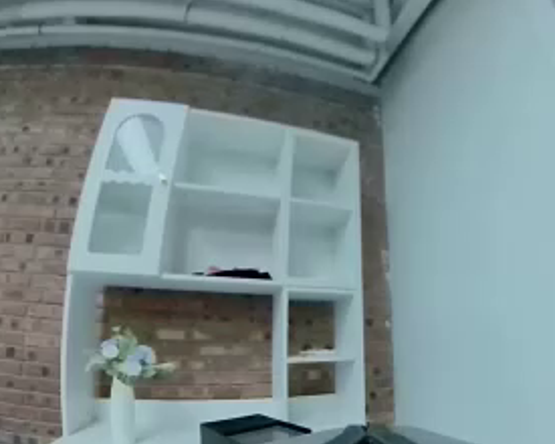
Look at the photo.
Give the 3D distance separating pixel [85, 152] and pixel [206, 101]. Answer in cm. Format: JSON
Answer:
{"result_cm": 61.8}
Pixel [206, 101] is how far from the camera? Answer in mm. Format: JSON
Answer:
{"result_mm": 1573}
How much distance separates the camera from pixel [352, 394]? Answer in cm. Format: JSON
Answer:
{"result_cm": 97.0}
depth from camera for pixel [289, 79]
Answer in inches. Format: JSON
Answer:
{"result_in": 68.3}
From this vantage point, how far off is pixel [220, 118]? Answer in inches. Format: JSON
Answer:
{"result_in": 47.2}
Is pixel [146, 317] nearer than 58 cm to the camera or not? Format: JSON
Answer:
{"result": false}
